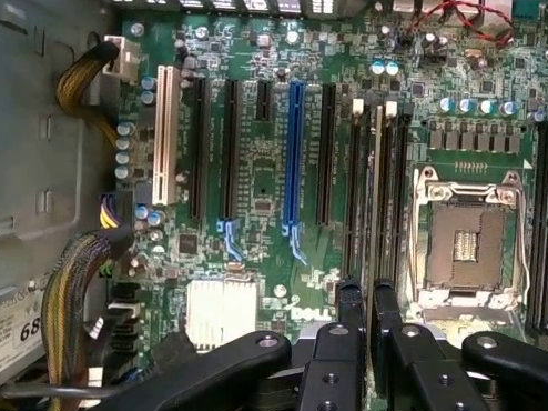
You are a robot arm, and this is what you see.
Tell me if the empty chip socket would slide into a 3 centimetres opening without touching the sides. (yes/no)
No
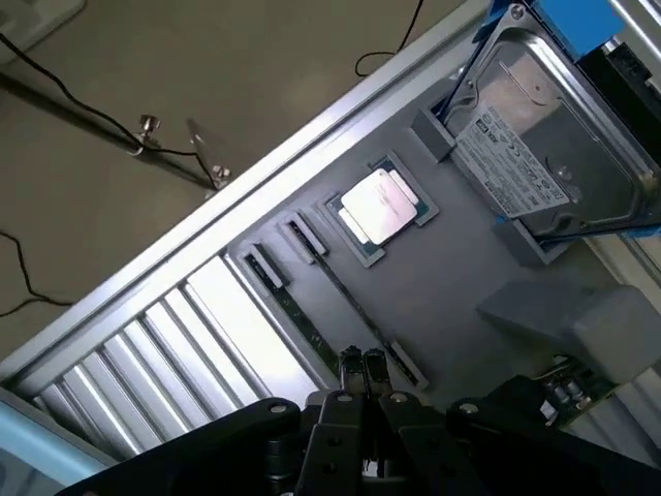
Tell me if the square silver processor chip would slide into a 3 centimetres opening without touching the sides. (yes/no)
No
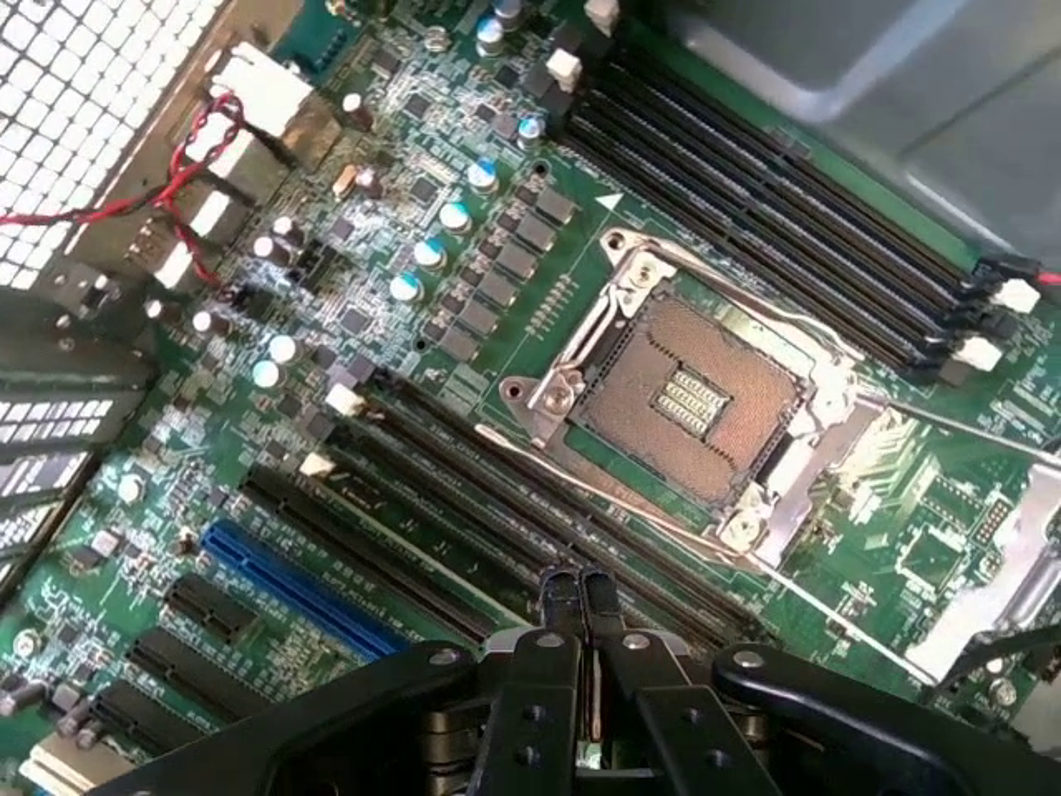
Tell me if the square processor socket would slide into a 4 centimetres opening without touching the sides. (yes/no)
No
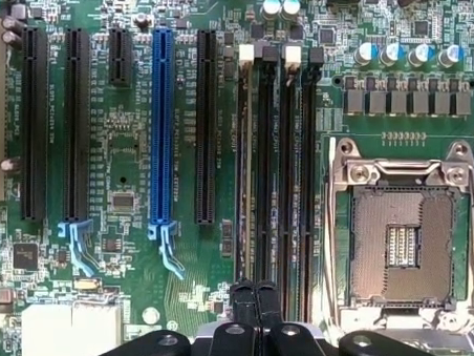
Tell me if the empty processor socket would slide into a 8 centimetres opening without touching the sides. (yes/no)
Yes
